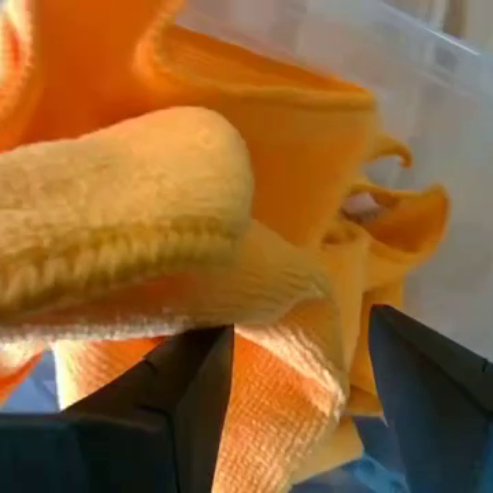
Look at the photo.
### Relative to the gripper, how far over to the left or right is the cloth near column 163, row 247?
2.7 cm to the left

